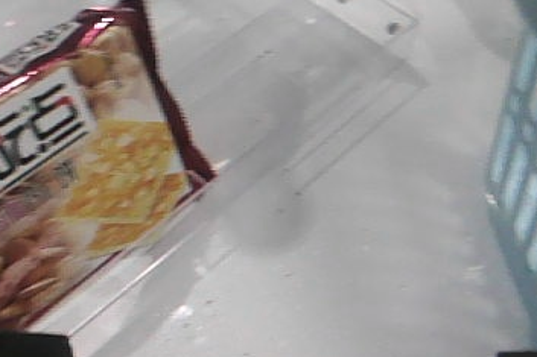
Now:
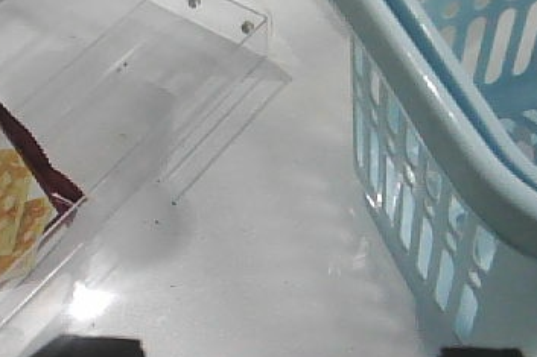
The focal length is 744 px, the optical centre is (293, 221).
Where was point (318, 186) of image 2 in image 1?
[445, 195]
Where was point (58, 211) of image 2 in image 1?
[191, 188]
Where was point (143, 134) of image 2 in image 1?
[276, 123]
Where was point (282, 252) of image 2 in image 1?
[402, 257]
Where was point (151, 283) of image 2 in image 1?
[270, 269]
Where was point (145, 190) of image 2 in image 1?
[272, 178]
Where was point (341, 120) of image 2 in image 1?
[474, 133]
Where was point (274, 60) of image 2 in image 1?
[412, 64]
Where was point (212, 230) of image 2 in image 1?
[334, 225]
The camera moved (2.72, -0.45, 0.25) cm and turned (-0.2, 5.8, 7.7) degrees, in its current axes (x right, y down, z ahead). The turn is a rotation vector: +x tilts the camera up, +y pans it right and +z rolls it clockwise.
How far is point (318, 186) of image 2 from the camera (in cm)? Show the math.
In image 1: (445, 195)
Lens distortion: small
With the camera's turn undone = (445, 195) rotated by (0.2, -5.8, -7.7) degrees = (363, 178)
Shift in x = 363 − 318 = 45 px
Pixels from centre = 363 − 293 = 70 px
Depth = (focal length × move right − pixels from centre × move ahead) / shift = (744 × 2.72 − 70 × 0.25) / 45 = (2023.68 − 17.5) / 45 = 2006.18 / 45 = 44.6 cm
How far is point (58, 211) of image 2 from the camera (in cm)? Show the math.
In image 1: (191, 188)
Lens distortion: small
With the camera's turn undone = (191, 188) rotated by (0.2, -5.8, -7.7) degrees = (109, 204)
Shift in x = 109 − 58 = 51 px
Pixels from centre = 109 − 293 = -184 px
Depth = (focal length × move right − pixels from centre × move ahead) / shift = (744 × 2.72 − (-184) × 0.25) / 51 = (2023.68 − (-46)) / 51 = 2069.68 / 51 = 40.6 cm
